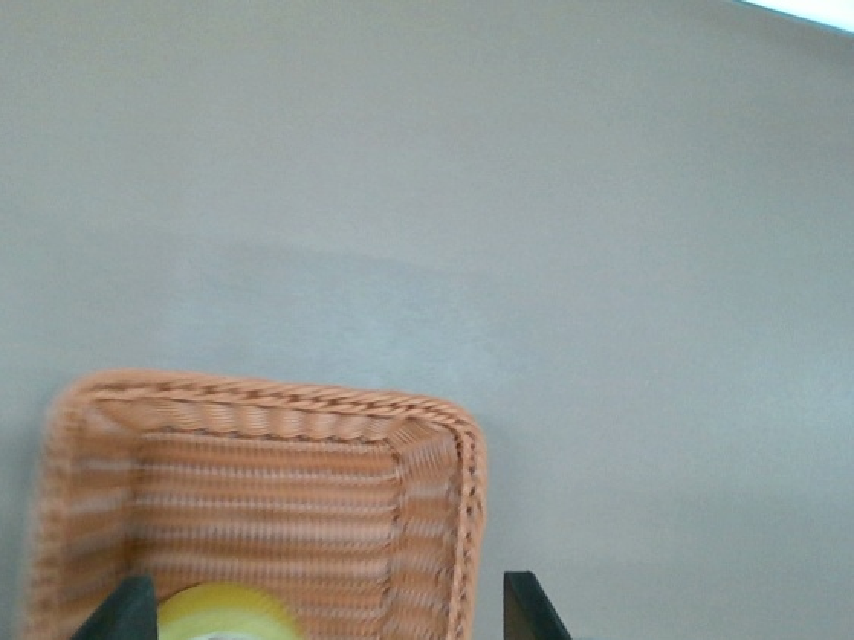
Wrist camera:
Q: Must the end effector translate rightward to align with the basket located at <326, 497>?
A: no
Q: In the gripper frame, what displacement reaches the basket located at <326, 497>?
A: left: 1.5 cm; down: 5.1 cm; forward: 22.2 cm
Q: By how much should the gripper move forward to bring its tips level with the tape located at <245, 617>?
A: 17.1 cm
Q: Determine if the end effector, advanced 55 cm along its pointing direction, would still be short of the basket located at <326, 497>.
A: no
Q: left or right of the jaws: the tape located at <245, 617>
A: left
